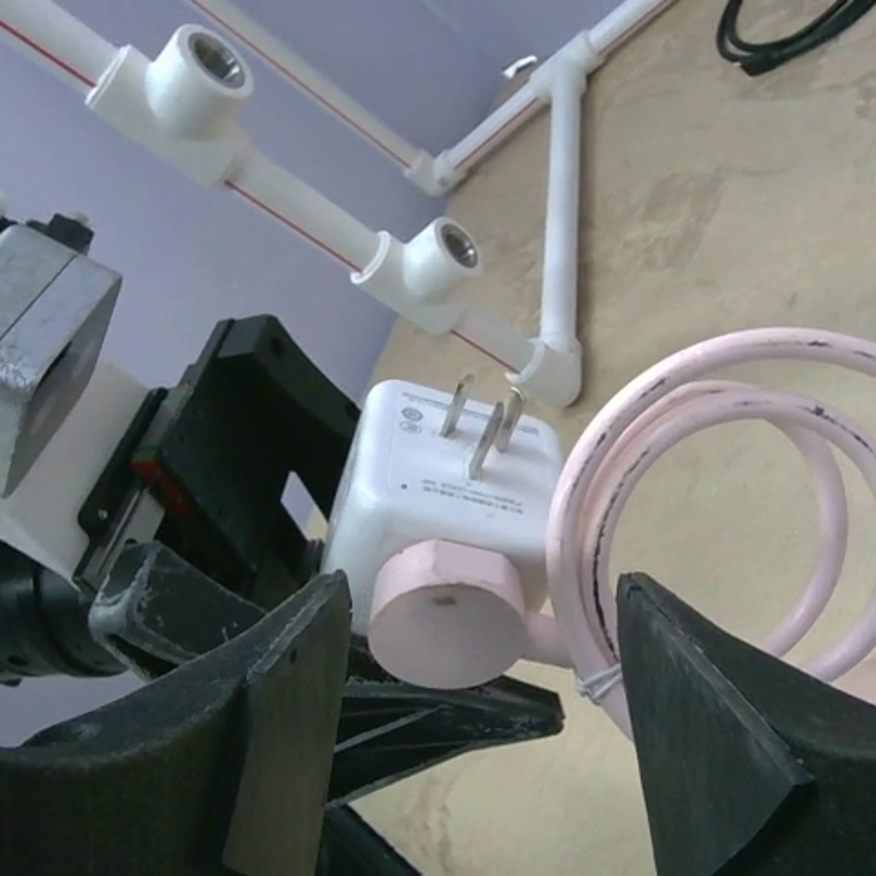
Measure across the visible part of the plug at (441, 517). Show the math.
True size ≈ 8.0 cm
Opposite edges: (421, 683), (458, 386)
Size in pixels = √((458 − 421)² + (683 − 386)²) = 299 px
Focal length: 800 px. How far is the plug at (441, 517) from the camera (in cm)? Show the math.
Distance from the camera = focal length × true size ÷ size in pixels = 800 × 8.0 ÷ 299 = 21.4 cm
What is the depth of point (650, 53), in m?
0.66
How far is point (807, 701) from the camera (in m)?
0.08
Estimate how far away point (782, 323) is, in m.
0.43
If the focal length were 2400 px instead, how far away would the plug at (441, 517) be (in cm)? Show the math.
Distance from the camera = focal length × true size ÷ size in pixels = 2400 × 8.0 ÷ 299 = 64.2 cm
